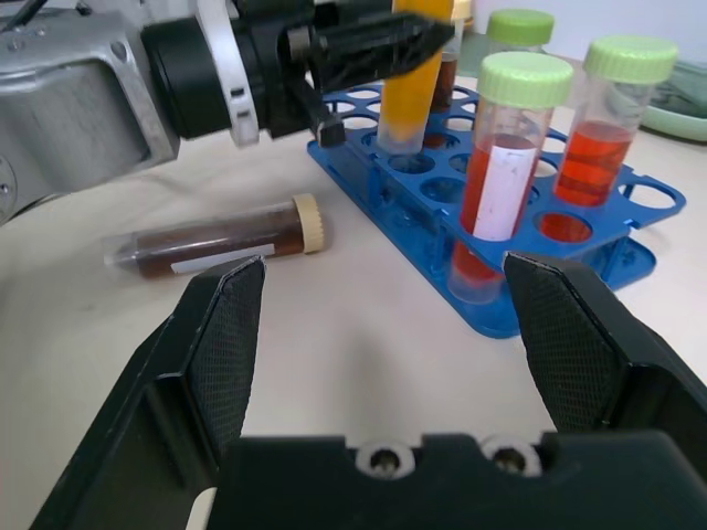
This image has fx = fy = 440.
Operator: Is the camera closer to the spot at column 232, row 124 than to the spot at column 193, row 445? Yes or no?
Robot: no
Operator: What's the distance to the spot at column 357, row 115 from the camera position? Reply in plain English.
Robot: As far as I can tell, the spot at column 357, row 115 is 313 millimeters from the camera.
Operator: How far does the spot at column 386, row 151 lie from the point of view of this shot? Reply in plain English.
Robot: The spot at column 386, row 151 appears at a camera distance of 264 millimeters.
Operator: I want to know how far the spot at column 386, row 151 is from the spot at column 357, row 115. Reply in plain English.
Robot: The Euclidean distance from the spot at column 386, row 151 to the spot at column 357, row 115 measures 65 millimeters.
Operator: Depth of the spot at column 462, row 305 minus depth of the spot at column 310, row 42? Reply in plain English.
Robot: Along the depth axis, the spot at column 462, row 305 lies beyond the spot at column 310, row 42 by 45 millimeters.
Operator: distance camera the spot at column 18, row 432
Reply in plain English.
Robot: The depth of the spot at column 18, row 432 is 169 millimeters.
Operator: The spot at column 193, row 445 and the spot at column 310, row 42: distance? Reply in plain English.
Robot: Measured in 3D, the distance from the spot at column 193, row 445 to the spot at column 310, row 42 is 157 millimeters.
Operator: Measure how far the spot at column 18, row 432 and the spot at column 232, row 124 are from each other. Reply in plain English.
Robot: A straight line from the spot at column 18, row 432 to the spot at column 232, row 124 would be 150 millimeters long.
